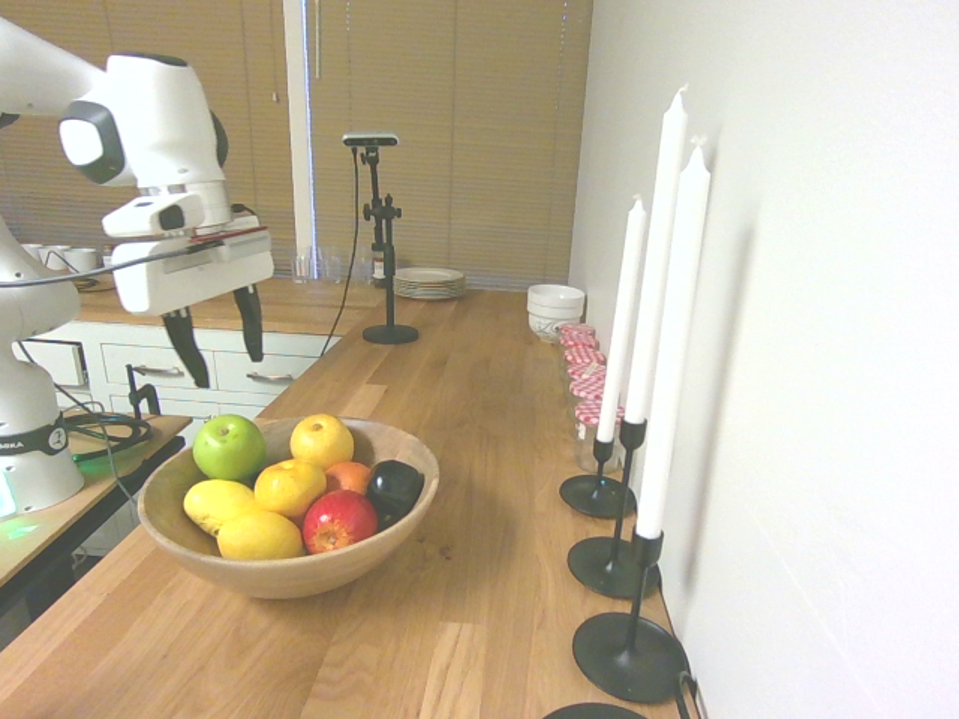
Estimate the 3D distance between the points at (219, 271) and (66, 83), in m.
0.331
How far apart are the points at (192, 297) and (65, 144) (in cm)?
21.1
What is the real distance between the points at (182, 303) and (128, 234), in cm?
8.5
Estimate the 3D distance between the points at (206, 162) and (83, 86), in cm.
27.7
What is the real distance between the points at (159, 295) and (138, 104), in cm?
18.7
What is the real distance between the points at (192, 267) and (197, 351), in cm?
9.3
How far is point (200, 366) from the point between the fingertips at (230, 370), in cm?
5.7
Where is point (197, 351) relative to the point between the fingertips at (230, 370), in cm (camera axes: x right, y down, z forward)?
-1.1, -2.3, -6.0
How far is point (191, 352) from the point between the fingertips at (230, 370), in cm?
7.0
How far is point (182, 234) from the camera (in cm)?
60.8
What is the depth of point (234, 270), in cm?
69.0
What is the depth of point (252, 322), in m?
0.730
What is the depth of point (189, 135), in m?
0.596
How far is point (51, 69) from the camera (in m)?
0.712
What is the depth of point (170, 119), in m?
0.583
